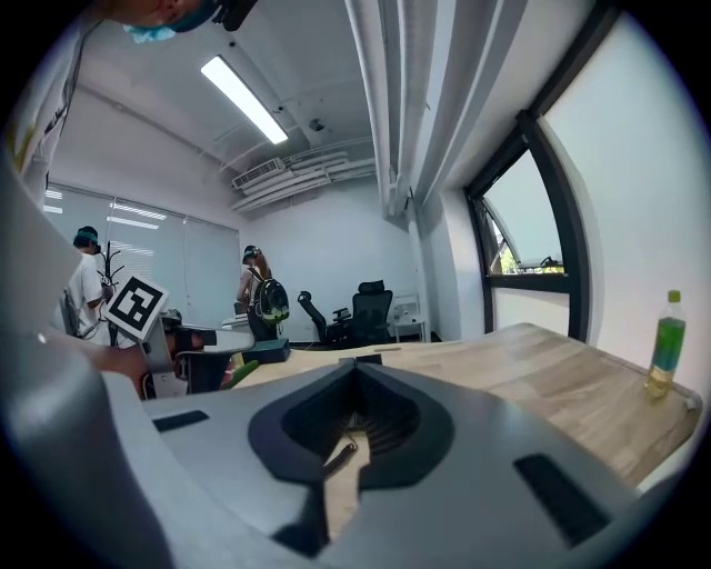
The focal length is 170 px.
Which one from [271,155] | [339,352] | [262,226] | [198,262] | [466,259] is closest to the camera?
[339,352]

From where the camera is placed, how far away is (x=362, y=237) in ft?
8.389

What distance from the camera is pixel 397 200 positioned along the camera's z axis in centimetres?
193.0

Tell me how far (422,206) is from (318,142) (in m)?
1.810

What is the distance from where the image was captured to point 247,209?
8.808ft

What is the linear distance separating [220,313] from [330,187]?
111.19 inches

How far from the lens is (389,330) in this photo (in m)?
2.403

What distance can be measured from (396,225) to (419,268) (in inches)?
34.46

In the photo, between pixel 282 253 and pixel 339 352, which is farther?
pixel 282 253

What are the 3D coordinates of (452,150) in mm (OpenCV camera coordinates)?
(701, -930, 895)

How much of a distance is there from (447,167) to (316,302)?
246.5 centimetres

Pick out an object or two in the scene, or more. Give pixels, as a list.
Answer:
- cord (339, 453)

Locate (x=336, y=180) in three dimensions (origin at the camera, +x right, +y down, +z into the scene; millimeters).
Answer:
(-272, -1608, 2397)

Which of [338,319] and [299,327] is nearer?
[338,319]

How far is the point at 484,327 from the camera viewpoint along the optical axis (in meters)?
1.251

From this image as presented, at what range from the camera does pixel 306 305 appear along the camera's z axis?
210.6 cm

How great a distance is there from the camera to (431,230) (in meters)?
1.859

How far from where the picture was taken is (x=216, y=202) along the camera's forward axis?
227.5 cm
